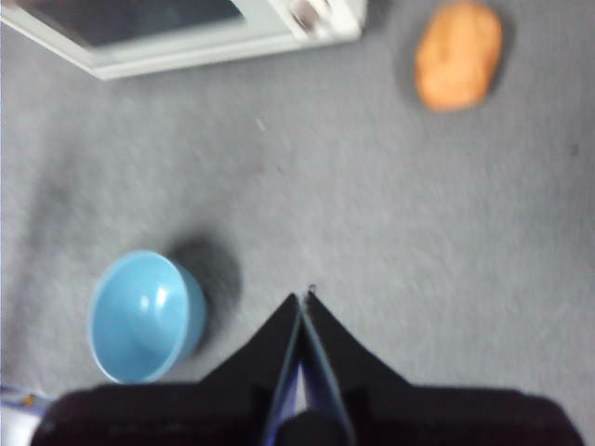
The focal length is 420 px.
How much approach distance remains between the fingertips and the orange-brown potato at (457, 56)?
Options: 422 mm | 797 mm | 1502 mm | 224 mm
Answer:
224 mm
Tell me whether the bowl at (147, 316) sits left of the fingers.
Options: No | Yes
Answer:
Yes
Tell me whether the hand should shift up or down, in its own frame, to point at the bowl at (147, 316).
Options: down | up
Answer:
down
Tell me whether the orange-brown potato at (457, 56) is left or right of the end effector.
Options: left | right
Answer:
right
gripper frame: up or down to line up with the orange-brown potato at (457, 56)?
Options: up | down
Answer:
up
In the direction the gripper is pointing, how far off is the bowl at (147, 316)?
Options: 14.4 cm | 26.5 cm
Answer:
26.5 cm
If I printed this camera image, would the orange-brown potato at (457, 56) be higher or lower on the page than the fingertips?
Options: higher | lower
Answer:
higher
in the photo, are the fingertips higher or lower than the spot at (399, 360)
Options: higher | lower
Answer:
higher
